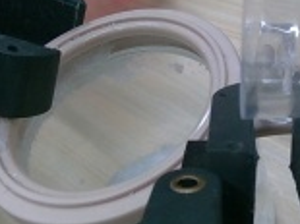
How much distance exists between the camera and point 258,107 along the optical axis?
81 millimetres

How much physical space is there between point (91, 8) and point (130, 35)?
199 mm

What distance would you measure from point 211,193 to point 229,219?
0.035ft

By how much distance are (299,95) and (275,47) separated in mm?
11

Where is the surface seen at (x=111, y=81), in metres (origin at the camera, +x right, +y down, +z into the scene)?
(-0.013, -0.011, 0.159)

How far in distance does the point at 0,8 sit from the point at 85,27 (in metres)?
0.030

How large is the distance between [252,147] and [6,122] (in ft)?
0.275

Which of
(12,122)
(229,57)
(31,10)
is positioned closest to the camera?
(229,57)

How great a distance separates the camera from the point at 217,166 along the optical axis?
0.243 feet

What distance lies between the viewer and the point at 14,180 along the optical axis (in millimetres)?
112

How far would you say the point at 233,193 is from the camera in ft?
0.244

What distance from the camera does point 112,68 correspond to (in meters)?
0.157

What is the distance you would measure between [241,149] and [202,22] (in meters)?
0.065

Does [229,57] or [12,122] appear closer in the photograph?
[229,57]

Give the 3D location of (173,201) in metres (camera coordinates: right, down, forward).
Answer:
(0.004, 0.014, 0.067)

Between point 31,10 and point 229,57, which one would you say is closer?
point 229,57

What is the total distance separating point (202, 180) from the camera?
7.1 centimetres

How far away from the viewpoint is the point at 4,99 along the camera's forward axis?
127 millimetres

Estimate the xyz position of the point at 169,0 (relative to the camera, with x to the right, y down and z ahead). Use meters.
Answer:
(0.015, -0.083, 0.312)

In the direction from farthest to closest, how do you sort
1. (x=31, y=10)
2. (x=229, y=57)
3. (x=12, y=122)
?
(x=31, y=10)
(x=12, y=122)
(x=229, y=57)

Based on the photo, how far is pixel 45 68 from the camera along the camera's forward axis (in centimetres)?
12.4

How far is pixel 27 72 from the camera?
122 mm

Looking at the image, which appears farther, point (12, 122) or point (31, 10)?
point (31, 10)
